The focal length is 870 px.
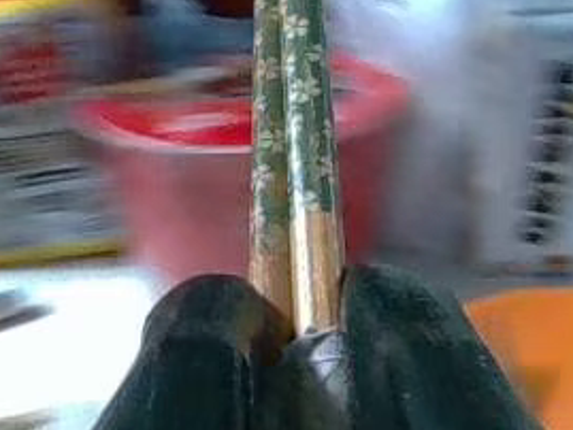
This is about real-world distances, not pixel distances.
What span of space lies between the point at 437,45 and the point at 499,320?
0.332 ft

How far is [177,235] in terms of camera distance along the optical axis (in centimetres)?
33.2

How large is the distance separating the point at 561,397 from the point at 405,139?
115 mm

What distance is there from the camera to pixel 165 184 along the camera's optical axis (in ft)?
1.049

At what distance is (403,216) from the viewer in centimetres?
36.8

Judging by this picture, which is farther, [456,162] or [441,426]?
[456,162]

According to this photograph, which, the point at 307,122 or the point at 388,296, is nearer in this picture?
the point at 388,296

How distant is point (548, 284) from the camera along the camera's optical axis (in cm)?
36.3

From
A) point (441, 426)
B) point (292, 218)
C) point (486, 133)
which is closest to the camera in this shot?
point (441, 426)

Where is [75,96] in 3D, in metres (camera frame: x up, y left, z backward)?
(0.051, 0.091, -0.363)

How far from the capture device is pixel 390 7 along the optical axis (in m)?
0.330

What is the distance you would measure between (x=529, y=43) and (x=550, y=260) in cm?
9.8

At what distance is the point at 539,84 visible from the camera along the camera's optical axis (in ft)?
1.045

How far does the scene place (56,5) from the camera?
0.350 m

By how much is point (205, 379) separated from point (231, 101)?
27.7 cm

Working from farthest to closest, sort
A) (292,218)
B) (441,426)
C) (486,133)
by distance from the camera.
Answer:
(486,133) → (292,218) → (441,426)

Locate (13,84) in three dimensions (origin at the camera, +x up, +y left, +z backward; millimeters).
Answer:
(55, 115, -356)

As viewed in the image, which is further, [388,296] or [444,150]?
[444,150]

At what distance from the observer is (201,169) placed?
0.311 m

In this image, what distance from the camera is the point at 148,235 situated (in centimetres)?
34.1

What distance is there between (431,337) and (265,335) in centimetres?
2.0

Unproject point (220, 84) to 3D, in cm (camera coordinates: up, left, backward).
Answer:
(5.5, 2.8, -36.0)

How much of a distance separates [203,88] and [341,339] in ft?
0.930
